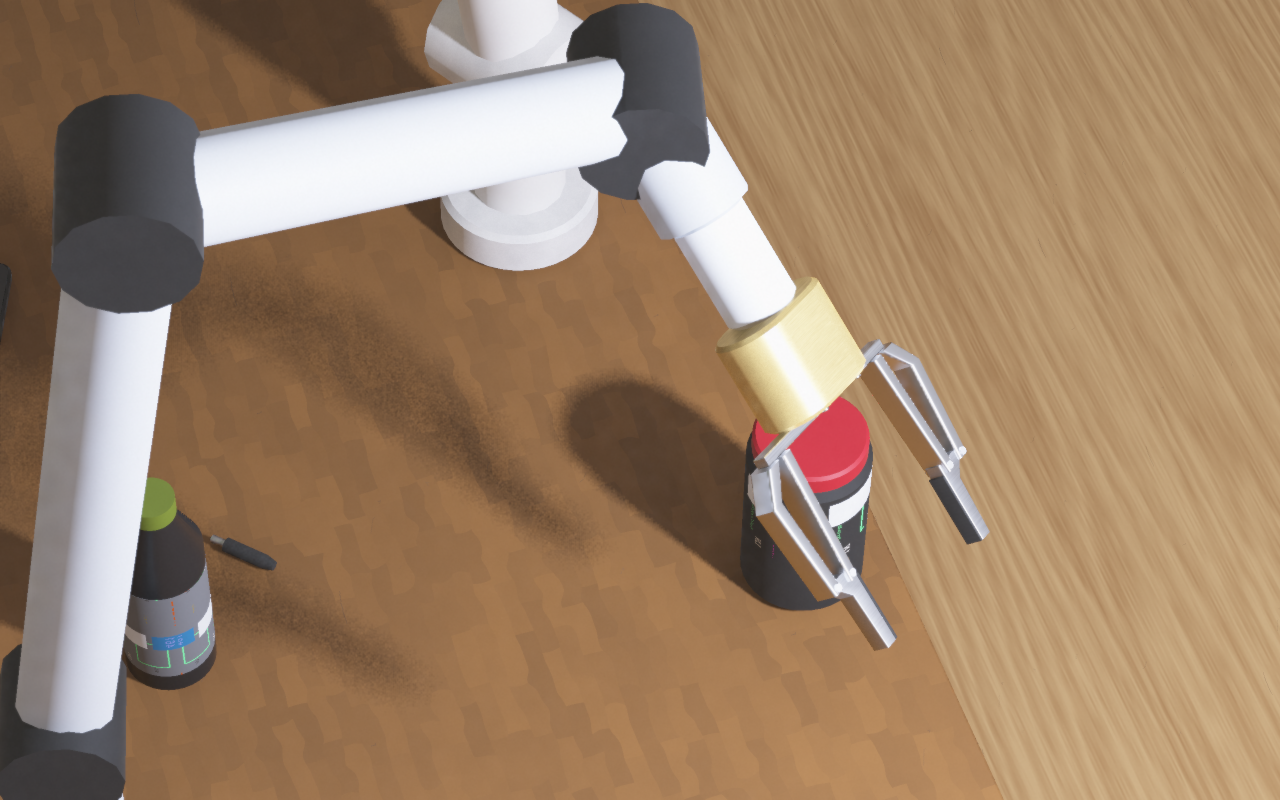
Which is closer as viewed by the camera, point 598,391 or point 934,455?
point 934,455

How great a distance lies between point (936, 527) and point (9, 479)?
1.027 meters

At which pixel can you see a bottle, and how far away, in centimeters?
[169, 597], 237.0 centimeters

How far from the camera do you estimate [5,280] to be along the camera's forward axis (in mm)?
2640

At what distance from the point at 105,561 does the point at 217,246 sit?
2.134 feet

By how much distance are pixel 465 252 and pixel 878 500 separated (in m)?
0.779

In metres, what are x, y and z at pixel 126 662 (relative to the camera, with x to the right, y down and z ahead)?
(-0.320, 0.164, 2.455)

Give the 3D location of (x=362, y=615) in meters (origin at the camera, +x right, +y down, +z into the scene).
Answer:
(-0.175, 0.136, 2.482)

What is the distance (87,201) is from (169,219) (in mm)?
40

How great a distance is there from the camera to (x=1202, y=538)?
3328mm

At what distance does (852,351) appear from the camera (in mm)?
2132

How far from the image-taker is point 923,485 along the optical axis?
132.26 inches

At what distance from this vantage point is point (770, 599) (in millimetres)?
2481

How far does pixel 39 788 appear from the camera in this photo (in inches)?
86.11

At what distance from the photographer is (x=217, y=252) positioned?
266.9cm

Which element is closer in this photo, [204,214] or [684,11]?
[204,214]

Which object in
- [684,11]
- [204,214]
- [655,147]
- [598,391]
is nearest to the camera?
[204,214]

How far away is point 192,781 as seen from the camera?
240.2 cm
